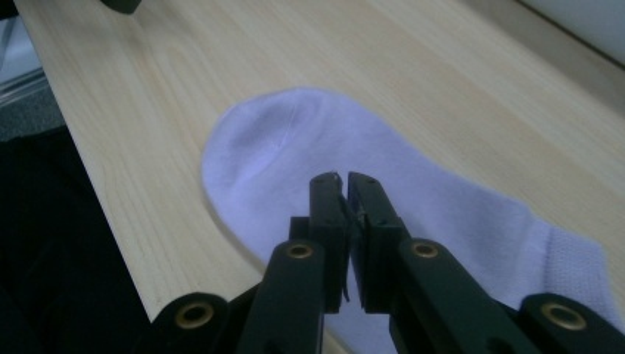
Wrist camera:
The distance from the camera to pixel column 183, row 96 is 17 centimetres.
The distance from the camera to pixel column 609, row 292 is 13 centimetres.
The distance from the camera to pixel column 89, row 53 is 19 centimetres.
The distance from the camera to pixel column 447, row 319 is 5 centimetres.
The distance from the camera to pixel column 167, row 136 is 16 centimetres.
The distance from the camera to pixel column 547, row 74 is 18 centimetres.
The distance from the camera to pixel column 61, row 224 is 23 centimetres.
